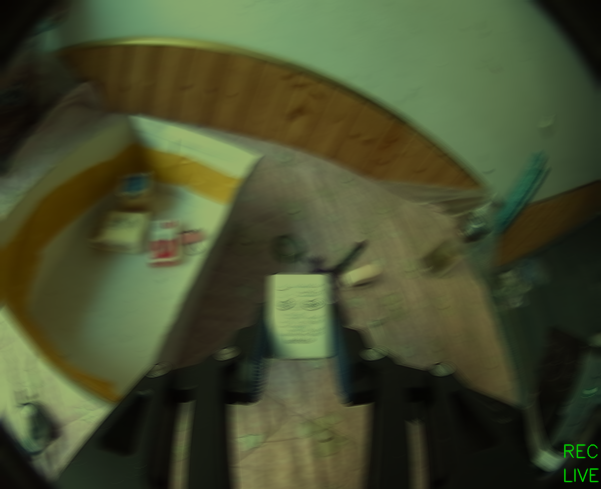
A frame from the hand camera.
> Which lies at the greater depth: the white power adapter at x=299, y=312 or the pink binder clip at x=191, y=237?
the pink binder clip
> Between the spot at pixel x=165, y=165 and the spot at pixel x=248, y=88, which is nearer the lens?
the spot at pixel x=165, y=165
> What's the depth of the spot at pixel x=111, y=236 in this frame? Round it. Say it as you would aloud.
nine inches
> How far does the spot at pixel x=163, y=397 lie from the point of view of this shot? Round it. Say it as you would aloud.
two inches
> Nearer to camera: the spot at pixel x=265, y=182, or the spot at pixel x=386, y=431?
the spot at pixel x=386, y=431
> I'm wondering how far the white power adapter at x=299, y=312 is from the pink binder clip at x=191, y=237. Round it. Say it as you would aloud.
ten inches
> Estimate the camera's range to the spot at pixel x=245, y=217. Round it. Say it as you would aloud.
fifteen inches
